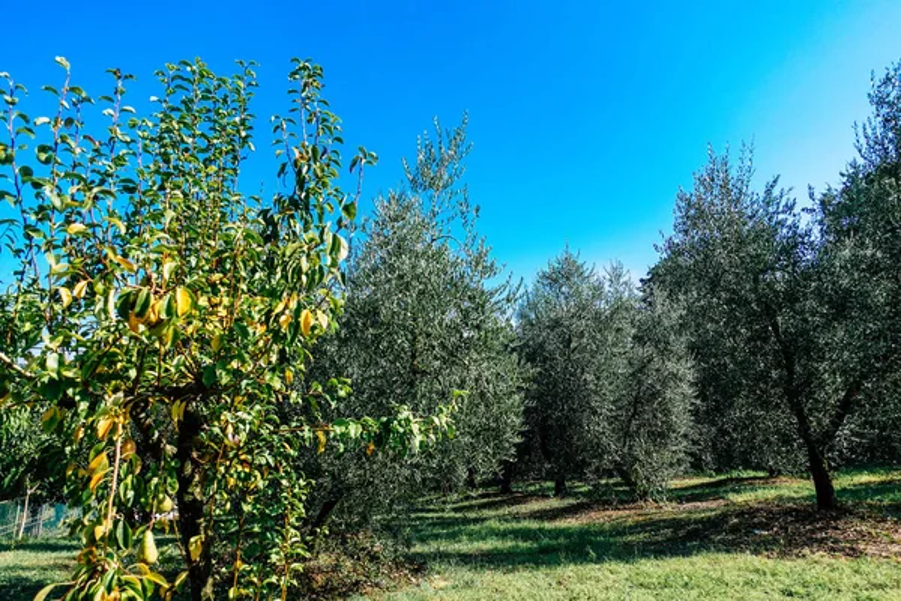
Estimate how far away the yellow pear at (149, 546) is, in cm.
175.9
